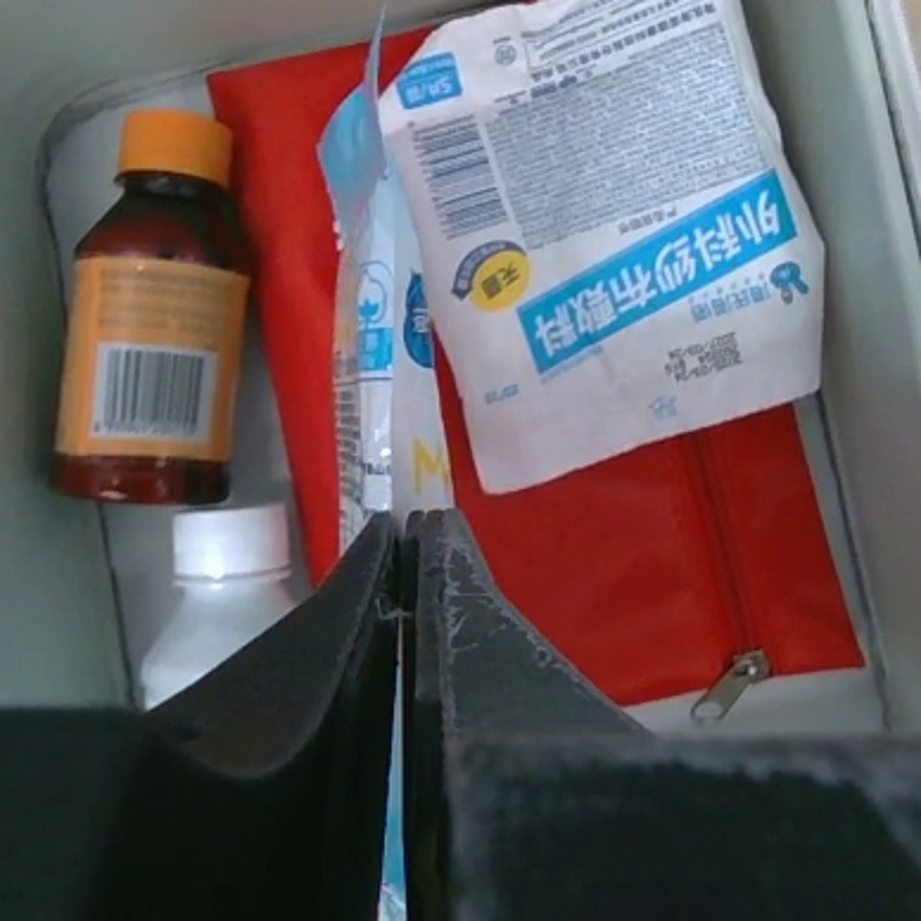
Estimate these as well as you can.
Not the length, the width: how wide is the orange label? 0.041 m.
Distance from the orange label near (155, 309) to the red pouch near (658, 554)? 0.137 m.
